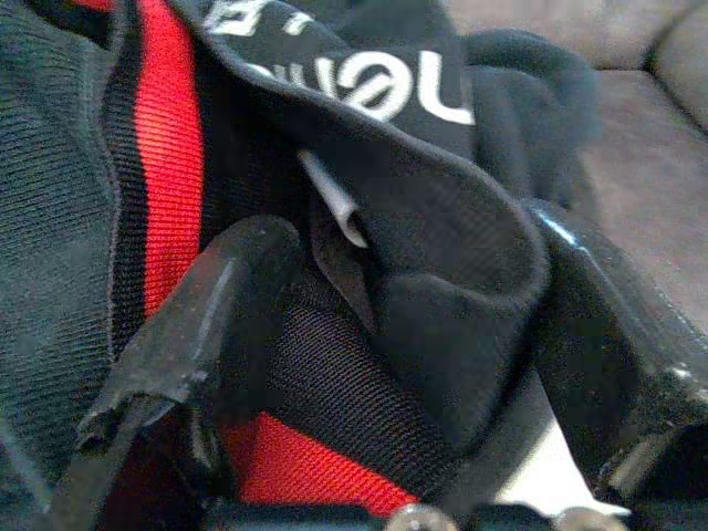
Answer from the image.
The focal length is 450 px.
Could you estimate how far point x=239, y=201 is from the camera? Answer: 10.4 cm.
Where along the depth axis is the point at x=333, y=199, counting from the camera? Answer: 10.3 cm.
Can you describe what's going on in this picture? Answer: Two dark gripper fingers reach into a bundle of dark fabric, some of it with red stripes and some with white lettering. Behind it, at the upper right, is a brownish-grey padded surface that looks like a sofa.
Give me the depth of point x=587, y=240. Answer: 7.3 cm.
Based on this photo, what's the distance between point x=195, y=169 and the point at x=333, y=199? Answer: 3.0 cm.
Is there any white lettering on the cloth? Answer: Yes, there is white lettering on the dark cloth near the top.
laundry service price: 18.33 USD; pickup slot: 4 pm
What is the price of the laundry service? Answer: 18.33 USD
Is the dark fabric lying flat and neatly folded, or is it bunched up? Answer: The dark fabric is bunched up in loose folds.
